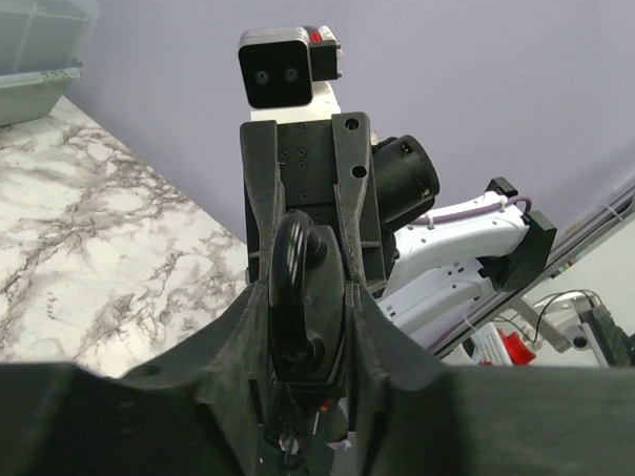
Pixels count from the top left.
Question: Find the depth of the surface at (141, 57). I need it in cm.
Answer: 76.6 cm

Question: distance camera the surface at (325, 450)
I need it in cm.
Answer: 59.0 cm

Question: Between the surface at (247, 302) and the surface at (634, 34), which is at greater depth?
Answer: the surface at (634, 34)

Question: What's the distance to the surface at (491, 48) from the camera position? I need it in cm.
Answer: 66.4 cm

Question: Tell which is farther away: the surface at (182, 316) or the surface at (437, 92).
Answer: the surface at (437, 92)

